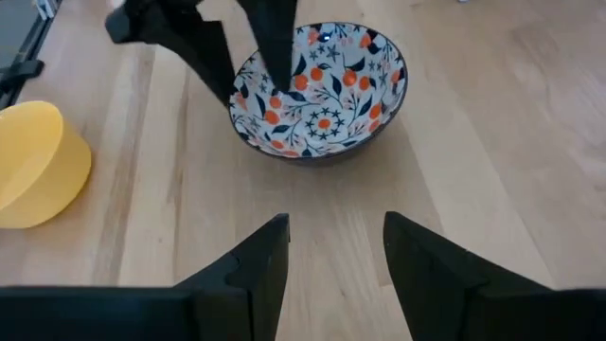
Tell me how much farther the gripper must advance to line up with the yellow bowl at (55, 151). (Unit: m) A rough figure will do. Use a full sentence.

In the gripper's forward direction, the gap from the tips to the yellow bowl at (55, 151) measures 0.14 m.

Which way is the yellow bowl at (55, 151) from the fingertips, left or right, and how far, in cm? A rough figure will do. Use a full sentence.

Seen from the wrist camera, the yellow bowl at (55, 151) is offset from the fingertips by 21 cm left.

